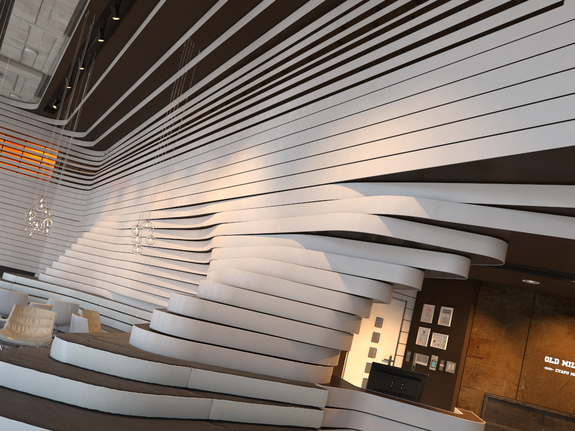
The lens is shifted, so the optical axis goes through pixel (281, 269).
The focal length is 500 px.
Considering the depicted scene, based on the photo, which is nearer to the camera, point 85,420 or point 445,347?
point 85,420

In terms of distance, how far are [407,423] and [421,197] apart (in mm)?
2108

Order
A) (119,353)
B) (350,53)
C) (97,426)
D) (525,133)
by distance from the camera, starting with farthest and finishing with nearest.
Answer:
(350,53)
(119,353)
(525,133)
(97,426)

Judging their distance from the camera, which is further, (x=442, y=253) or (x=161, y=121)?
(x=161, y=121)

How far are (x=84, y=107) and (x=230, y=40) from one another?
7.73m

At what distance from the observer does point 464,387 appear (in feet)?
21.8

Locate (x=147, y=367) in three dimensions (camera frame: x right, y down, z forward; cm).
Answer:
(-101, 74, 371)

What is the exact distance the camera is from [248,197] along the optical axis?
6.56 meters

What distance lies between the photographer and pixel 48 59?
39.3ft

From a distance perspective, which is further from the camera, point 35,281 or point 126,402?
point 35,281

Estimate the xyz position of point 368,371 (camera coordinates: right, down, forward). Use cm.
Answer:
(125, 148, 715)

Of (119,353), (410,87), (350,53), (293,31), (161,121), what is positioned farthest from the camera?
(161,121)

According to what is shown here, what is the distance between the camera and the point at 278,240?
5.56 metres

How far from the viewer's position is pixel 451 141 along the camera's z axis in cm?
385

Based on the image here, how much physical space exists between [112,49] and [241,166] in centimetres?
536

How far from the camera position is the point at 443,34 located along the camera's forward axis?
430 cm

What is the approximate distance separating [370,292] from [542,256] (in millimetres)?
1602

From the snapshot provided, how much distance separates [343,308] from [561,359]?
143 inches

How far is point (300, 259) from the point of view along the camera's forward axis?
4.97 metres

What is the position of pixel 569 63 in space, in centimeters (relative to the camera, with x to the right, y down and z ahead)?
(185, -133, 319)

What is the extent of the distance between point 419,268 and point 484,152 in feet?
4.35

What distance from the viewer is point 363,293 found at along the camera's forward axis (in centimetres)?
463

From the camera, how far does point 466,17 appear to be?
159 inches
